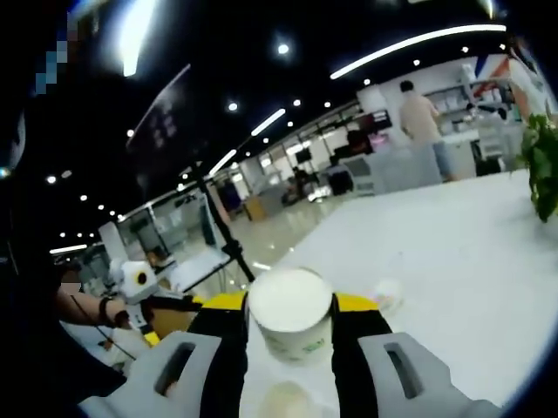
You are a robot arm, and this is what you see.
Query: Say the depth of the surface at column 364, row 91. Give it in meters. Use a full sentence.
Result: The distance between the camera and the surface at column 364, row 91 comes out to 3.994 m.
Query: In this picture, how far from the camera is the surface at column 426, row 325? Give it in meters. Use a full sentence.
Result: The z-distance from the camera to the surface at column 426, row 325 is 0.226 m.
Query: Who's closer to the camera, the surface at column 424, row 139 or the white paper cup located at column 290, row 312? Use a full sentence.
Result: Of the surface at column 424, row 139 and the white paper cup located at column 290, row 312, the lower depth value goes to the white paper cup located at column 290, row 312.
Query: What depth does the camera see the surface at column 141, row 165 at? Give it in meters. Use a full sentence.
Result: Relative to the camera, the surface at column 141, row 165 sits at a depth of 0.628 m.
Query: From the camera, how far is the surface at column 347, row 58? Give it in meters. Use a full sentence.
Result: Judging by eye, the surface at column 347, row 58 is 2.561 m from the camera.
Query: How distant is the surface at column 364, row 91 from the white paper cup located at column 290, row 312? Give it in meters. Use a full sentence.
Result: The real-world distance between the white paper cup located at column 290, row 312 and the surface at column 364, row 91 is approximately 5.559 m.
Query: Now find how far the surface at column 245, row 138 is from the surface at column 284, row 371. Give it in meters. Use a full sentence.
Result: In the real scene, the surface at column 284, row 371 and the surface at column 245, row 138 are separated by 5.329 m, point to point.
